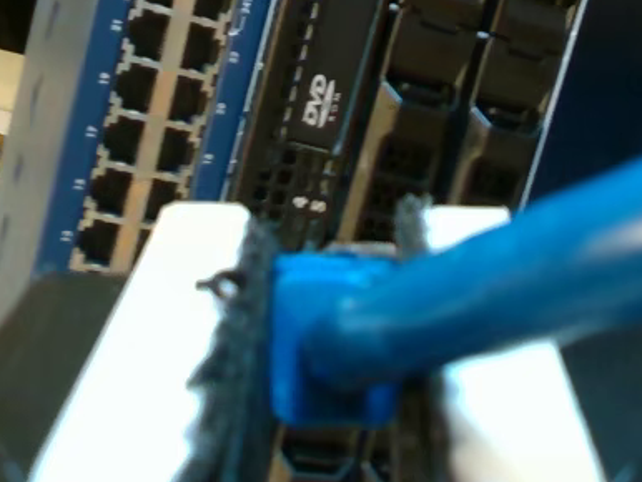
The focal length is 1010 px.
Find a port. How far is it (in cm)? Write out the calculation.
Pixel: (122, 137)
Endpoints: (116, 162), (127, 119)
Apparent size = √((127 − 116)² + (162 − 119)²) = 44 px
Physical size ≈ 1.2 cm
Depth = focal length × physical size ÷ apparent size = 1010 × 1.2 ÷ 44 = 27.5 cm
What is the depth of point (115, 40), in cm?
25.9
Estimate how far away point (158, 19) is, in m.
0.262
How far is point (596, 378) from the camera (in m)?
0.076
